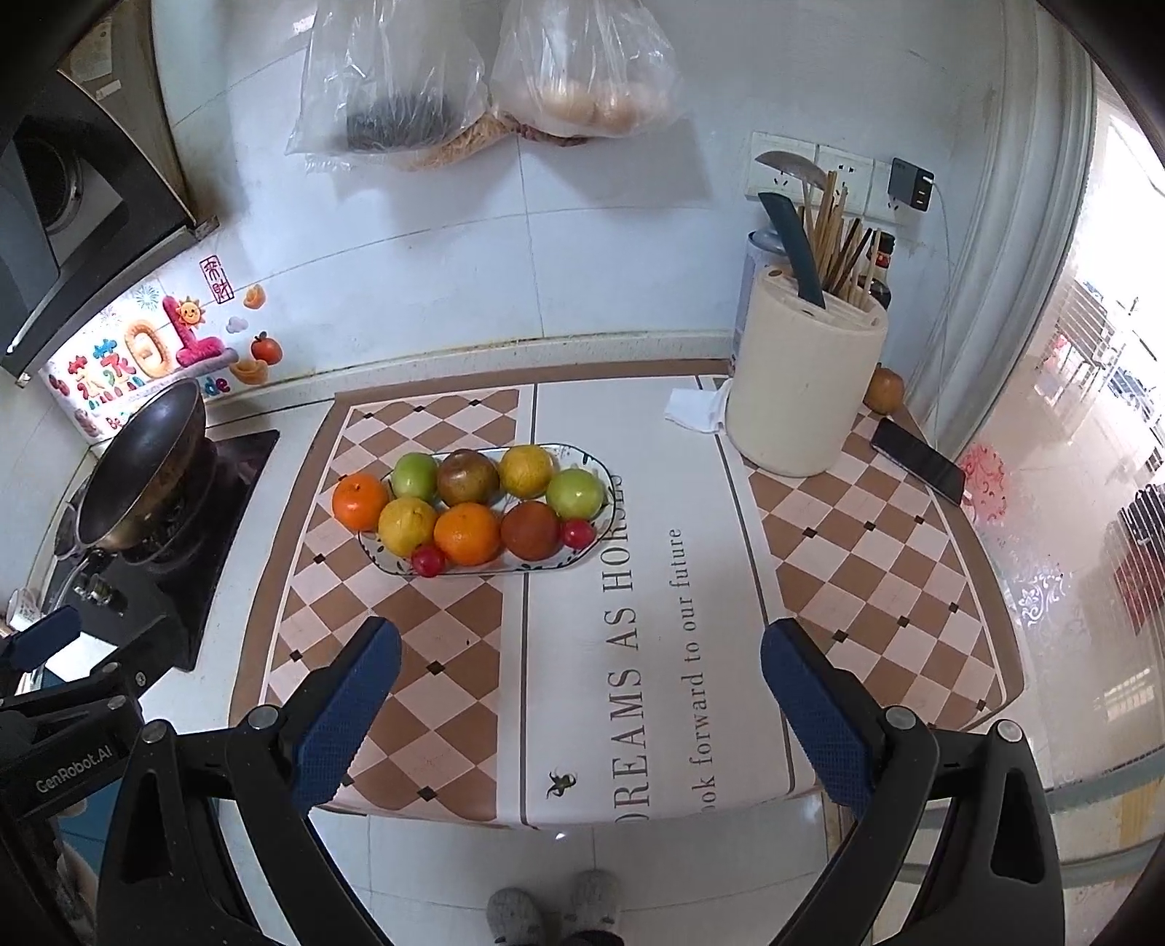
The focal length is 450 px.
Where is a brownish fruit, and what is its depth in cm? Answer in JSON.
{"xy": [467, 477], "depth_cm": 43.4}
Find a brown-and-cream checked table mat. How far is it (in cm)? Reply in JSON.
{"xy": [408, 619], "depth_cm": 40.6}
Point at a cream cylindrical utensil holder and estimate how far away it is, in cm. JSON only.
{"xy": [804, 385], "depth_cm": 38.8}
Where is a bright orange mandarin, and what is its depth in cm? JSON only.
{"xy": [360, 501], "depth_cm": 41.2}
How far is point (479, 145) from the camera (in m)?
0.35
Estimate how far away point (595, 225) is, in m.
0.47
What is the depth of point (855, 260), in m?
0.33
